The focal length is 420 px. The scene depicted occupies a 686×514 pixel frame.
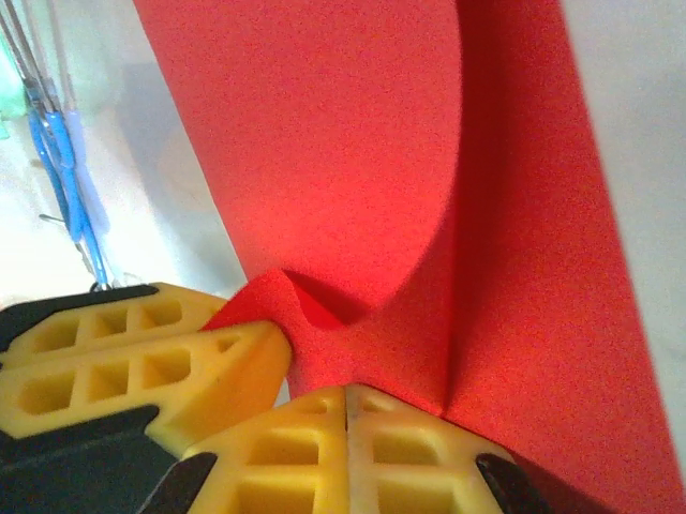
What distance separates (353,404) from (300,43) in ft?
0.213

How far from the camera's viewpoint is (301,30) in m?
0.067

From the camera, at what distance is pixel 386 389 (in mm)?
83

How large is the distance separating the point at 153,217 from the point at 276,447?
0.495 ft

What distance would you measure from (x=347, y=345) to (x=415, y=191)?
3.9cm

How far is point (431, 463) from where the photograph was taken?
0.232 ft

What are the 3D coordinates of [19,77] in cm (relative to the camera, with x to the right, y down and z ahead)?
(-31.7, -17.7, 41.2)

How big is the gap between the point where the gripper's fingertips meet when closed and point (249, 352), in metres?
0.026

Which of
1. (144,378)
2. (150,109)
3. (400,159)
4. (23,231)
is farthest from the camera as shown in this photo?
(23,231)

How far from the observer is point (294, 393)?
0.120m

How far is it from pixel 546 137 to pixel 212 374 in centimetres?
8.0

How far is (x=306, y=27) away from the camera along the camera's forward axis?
0.217 ft

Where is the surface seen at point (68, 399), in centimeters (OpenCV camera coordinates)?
(-6.2, 3.2, 9.4)

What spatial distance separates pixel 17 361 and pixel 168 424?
0.141 feet

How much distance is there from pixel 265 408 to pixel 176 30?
96 millimetres

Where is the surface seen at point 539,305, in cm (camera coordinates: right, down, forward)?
(2.4, 0.6, 5.1)

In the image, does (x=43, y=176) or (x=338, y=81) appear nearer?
(x=338, y=81)

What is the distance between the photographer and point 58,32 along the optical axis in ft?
0.687

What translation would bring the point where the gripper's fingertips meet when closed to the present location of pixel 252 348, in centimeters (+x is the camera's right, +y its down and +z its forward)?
(-2.3, -1.2, 0.7)

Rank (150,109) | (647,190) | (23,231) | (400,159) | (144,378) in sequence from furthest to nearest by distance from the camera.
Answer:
(23,231) → (150,109) → (144,378) → (400,159) → (647,190)

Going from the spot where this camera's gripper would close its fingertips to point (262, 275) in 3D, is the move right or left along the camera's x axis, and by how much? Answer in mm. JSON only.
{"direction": "left", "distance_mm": 22}

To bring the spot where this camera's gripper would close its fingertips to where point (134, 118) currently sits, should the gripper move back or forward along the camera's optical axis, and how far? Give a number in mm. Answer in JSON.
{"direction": "forward", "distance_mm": 66}

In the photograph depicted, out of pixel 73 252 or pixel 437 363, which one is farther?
pixel 73 252

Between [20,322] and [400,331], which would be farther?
[20,322]

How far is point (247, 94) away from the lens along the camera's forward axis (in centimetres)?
8.7

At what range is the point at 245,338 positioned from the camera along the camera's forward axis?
0.337ft

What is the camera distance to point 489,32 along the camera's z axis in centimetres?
4.4
